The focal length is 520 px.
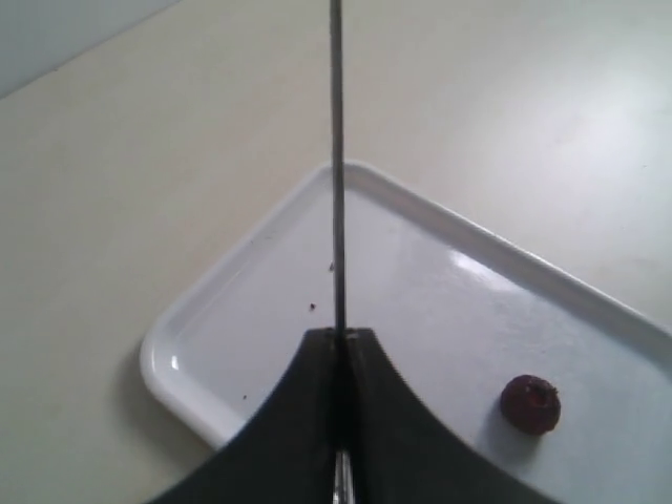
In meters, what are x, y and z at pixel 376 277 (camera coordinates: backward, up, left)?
(-0.307, -0.029, -0.025)

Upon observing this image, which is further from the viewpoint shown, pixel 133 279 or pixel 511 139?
pixel 511 139

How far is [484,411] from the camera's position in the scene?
26.4 centimetres

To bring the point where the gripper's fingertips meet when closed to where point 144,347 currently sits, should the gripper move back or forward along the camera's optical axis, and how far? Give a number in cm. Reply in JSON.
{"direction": "forward", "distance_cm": 14.1}

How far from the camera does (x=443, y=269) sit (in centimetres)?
31.6

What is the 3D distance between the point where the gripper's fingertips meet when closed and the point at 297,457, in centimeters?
5.2

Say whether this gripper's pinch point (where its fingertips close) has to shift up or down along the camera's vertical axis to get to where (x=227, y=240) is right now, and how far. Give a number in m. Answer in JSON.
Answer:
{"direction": "up", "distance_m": 0.024}

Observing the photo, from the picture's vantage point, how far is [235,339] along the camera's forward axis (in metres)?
0.275

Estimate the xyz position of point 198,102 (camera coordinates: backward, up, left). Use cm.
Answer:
(-39.3, 9.6, 10.2)

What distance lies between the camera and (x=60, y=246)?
304mm

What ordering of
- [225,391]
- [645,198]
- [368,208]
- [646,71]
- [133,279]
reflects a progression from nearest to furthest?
[225,391] → [133,279] → [368,208] → [645,198] → [646,71]

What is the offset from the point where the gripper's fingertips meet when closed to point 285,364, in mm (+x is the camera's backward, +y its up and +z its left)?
(-149, -39, 27)

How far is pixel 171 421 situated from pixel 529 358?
0.189m

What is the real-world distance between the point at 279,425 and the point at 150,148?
0.319m

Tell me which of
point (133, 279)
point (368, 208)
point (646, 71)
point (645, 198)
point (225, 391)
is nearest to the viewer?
point (225, 391)

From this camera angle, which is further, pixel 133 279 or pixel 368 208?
pixel 368 208

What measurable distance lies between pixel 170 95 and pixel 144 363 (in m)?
0.221

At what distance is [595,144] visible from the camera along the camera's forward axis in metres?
0.403

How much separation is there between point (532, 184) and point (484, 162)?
0.121ft

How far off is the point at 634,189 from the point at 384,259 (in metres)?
0.200

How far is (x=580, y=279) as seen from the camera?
31.8cm

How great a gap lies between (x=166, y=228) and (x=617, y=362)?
10.71 inches

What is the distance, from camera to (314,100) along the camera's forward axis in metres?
0.406

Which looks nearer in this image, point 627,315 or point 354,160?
point 627,315

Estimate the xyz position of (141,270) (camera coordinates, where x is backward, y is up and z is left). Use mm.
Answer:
(-299, -24, 111)

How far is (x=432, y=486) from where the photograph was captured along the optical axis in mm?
61

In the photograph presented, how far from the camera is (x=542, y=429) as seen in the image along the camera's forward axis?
250 millimetres
